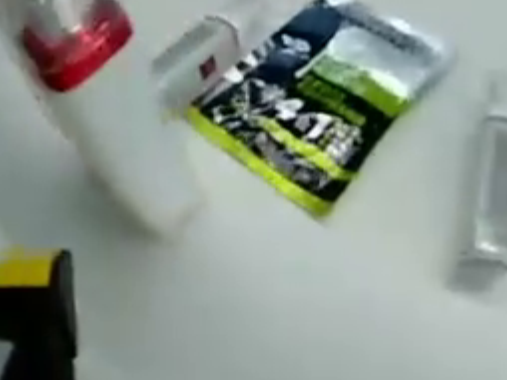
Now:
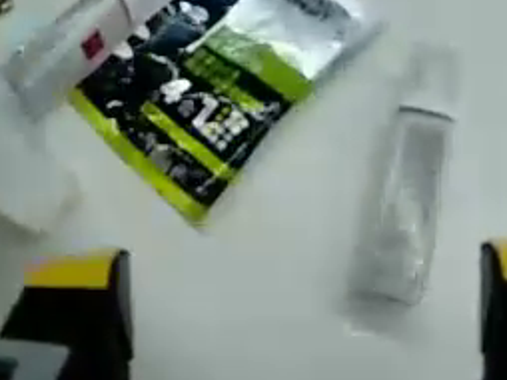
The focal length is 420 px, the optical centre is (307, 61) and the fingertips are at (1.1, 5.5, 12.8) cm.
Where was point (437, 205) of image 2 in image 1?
out of view
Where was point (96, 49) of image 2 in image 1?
[210, 72]
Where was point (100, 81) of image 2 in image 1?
[215, 99]
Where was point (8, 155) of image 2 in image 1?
[160, 156]
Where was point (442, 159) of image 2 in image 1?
out of view
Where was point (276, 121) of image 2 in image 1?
[381, 133]
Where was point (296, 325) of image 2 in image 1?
[409, 296]
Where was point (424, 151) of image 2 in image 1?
out of view
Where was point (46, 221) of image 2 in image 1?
[171, 222]
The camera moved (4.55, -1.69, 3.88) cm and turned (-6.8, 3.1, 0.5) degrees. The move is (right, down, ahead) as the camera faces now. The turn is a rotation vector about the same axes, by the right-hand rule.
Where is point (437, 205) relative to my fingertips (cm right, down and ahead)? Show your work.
Match in image 1: out of view, so can't triangulate
Depth by eye: about 15.2 cm
Right of the camera: about 5.1 cm
Down from the camera: about 5.6 cm
Offset = (right, down, depth) - fingertips = (5.1, 5.6, 15.2) - (1.1, 5.5, 12.8) = (4.0, 0.1, 2.4) cm
Between the fingers? no
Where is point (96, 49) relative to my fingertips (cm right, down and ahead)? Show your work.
Match in image 1: (210, 72)
Lens distortion: too large to triangulate
Depth by eye: about 22.3 cm
Right of the camera: about -12.3 cm
Down from the camera: about -0.7 cm
Offset = (right, down, depth) - fingertips = (-12.3, -0.7, 22.3) - (1.1, 5.5, 12.8) = (-13.4, -6.2, 9.5) cm
Between the fingers? no
